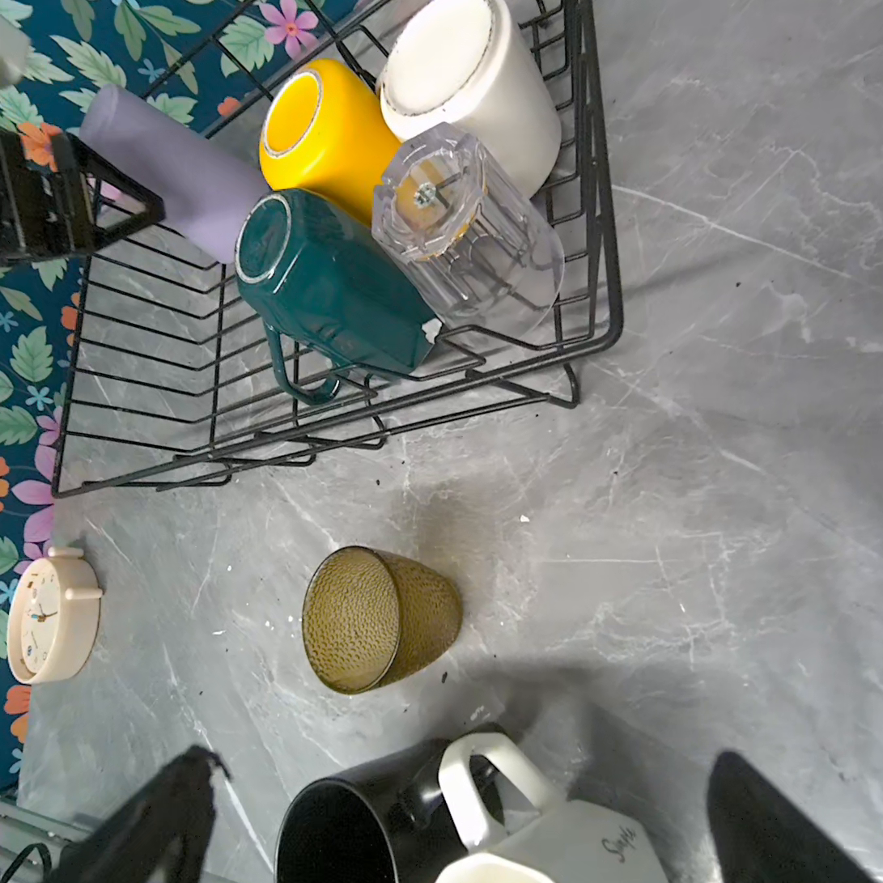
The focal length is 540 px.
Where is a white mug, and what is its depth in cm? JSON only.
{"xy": [461, 75], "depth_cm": 27.8}
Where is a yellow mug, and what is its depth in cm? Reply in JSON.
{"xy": [327, 139], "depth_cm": 30.7}
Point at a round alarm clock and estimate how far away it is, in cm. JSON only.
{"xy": [52, 621], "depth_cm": 58.2}
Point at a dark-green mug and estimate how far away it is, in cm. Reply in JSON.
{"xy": [332, 295], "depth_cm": 29.6}
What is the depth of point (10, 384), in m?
0.744
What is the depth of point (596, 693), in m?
0.295
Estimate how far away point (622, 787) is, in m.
0.280
